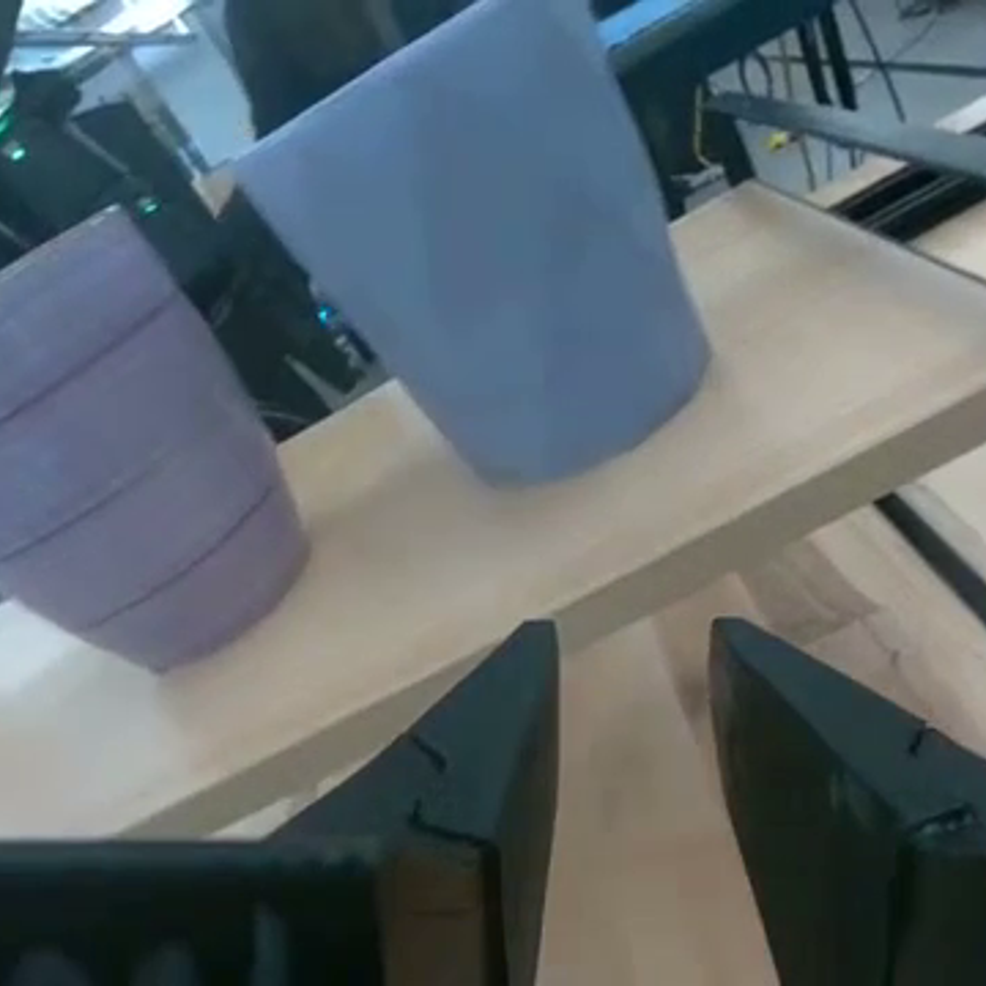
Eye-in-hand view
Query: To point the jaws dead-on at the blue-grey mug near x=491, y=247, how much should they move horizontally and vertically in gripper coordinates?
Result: 22 mm left, then 40 mm up
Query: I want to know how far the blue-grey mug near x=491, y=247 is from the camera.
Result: approx. 185 mm
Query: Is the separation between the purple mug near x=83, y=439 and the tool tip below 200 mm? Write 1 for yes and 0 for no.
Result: 1
